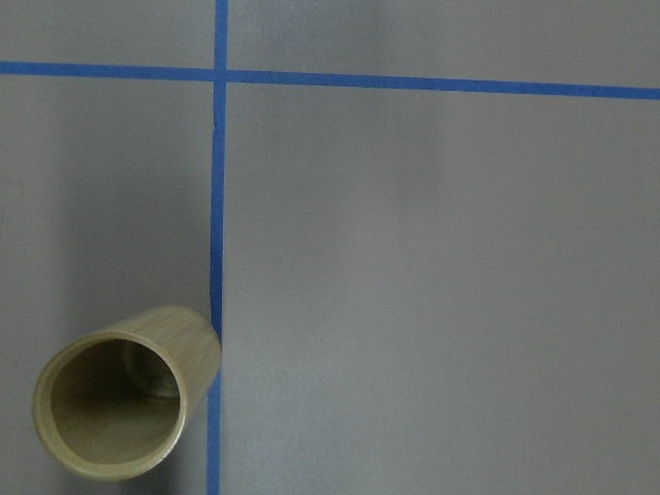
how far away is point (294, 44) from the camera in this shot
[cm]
39cm

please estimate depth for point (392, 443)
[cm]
40cm

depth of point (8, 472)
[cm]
38cm

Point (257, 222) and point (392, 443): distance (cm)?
22cm

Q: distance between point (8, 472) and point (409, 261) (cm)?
37cm

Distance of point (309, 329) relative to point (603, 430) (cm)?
27cm

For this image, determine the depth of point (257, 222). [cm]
39cm

